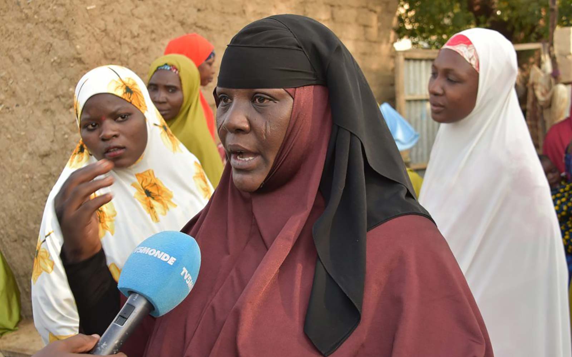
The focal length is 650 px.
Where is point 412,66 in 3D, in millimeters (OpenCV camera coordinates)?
(1816, -1605, 9352)

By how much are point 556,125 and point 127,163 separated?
197 inches

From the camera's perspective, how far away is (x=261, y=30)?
1896 mm

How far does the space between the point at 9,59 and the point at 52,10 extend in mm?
502

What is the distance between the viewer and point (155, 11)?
5590mm

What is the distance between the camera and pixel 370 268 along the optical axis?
5.64ft

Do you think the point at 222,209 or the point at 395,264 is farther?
the point at 222,209

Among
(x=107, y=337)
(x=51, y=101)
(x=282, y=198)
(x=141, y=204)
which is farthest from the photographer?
(x=51, y=101)

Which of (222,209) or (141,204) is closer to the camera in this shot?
(222,209)

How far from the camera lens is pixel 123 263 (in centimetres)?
307

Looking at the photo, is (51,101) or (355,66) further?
(51,101)

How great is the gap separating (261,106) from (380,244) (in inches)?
20.3

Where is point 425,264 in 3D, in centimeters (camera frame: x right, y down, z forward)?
(37, 23, 171)

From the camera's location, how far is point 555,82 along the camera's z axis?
9.94m

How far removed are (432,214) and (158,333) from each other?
2633 millimetres

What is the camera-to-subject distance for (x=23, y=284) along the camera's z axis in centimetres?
504

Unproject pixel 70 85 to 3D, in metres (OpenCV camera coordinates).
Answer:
(-1.59, -0.69, 4.82)

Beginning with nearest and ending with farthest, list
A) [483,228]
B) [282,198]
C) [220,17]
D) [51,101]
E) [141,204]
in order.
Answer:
[282,198] → [141,204] → [483,228] → [51,101] → [220,17]

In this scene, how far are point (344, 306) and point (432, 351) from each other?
244 mm

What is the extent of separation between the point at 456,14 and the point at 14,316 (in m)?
9.63

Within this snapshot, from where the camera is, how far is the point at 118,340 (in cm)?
147

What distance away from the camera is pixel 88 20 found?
4.89m

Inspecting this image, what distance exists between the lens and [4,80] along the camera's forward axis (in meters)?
4.86
